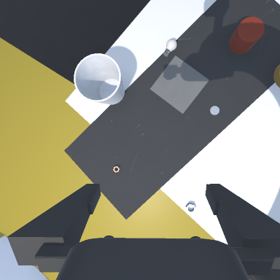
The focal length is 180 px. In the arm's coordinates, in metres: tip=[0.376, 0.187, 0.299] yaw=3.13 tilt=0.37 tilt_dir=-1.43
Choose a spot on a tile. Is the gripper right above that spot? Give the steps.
Tile: pixel (179, 84)
Spot straight below the gripper: (160, 155)
Offset right in the image ≈ 0.044 m
Offset up in the image ≈ 0.160 m
Image right, in the arm's axes = (cos(yaw), sin(yaw)) = (cos(3.13), sin(3.13)) = (-1.000, 0.012)
Image up, in the arm's axes = (-sin(yaw), cos(yaw)) = (-0.012, -1.000)
Move = offset right × image right + offset up × image up = 0.044 × (-1.000, 0.012) + 0.160 × (-0.012, -1.000) = (-0.046, -0.159) m
Goal = tip + move = (0.376, 0.187) + (-0.046, -0.159) = (0.330, 0.028) m
Length of the move = √((-0.046)² + (-0.159)²) = 0.166 m
Lined up (within 0.02 m)? 0.166 ≥ 0.02, so no
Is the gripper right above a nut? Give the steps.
Nut: pixel (190, 211)
Spot straight below the gripper: (160, 155)
Offset right in the image ≈ 0.064 m
Offset up in the image ≈ -0.122 m
Image right, in the arm's axes = (cos(yaw), sin(yaw)) = (cos(3.13), sin(3.13)) = (-1.000, 0.012)
Image up, in the arm's axes = (-sin(yaw), cos(yaw)) = (-0.012, -1.000)
Move = offset right × image right + offset up × image up = 0.064 × (-1.000, 0.012) + (-0.122) × (-0.012, -1.000) = (-0.063, 0.123) m
Goal = tip + move = (0.376, 0.187) + (-0.063, 0.123) = (0.313, 0.310) m
Length of the move = √((-0.063)² + 0.123²) = 0.138 m
Lined up (within 0.02 m)? 0.138 ≥ 0.02, so no
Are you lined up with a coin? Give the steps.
Coin: pixel (214, 110)
Spot straight below the gripper: (160, 155)
Offset right in the image ≈ 0.120 m
Offset up in the image ≈ 0.099 m
Image right, in the arm's axes = (cos(yaw), sin(yaw)) = (cos(3.13), sin(3.13)) = (-1.000, 0.012)
Image up, in the arm's axes = (-sin(yaw), cos(yaw)) = (-0.012, -1.000)
Move = offset right × image right + offset up × image up = 0.120 × (-1.000, 0.012) + 0.099 × (-0.012, -1.000) = (-0.121, -0.098) m
Goal = tip + move = (0.376, 0.187) + (-0.121, -0.098) = (0.255, 0.089) m
Length of the move = √((-0.121)² + (-0.098)²) = 0.156 m
Lined up (within 0.02 m)? 0.156 ≥ 0.02, so no
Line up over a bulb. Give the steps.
Bulb: pixel (170, 46)
Spot straight below the gripper: (160, 155)
Offset right in the image ≈ 0.023 m
Offset up in the image ≈ 0.237 m
Image right, in the arm's axes = (cos(yaw), sin(yaw)) = (cos(3.13), sin(3.13)) = (-1.000, 0.012)
Image up, in the arm's axes = (-sin(yaw), cos(yaw)) = (-0.012, -1.000)
Move = offset right × image right + offset up × image up = 0.023 × (-1.000, 0.012) + 0.237 × (-0.012, -1.000) = (-0.026, -0.237) m
Goal = tip + move = (0.376, 0.187) + (-0.026, -0.237) = (0.350, -0.050) m
Length of the move = √((-0.026)² + (-0.237)²) = 0.238 m
Lined up already (within 0.02 m)? 0.238 ≥ 0.02, so no
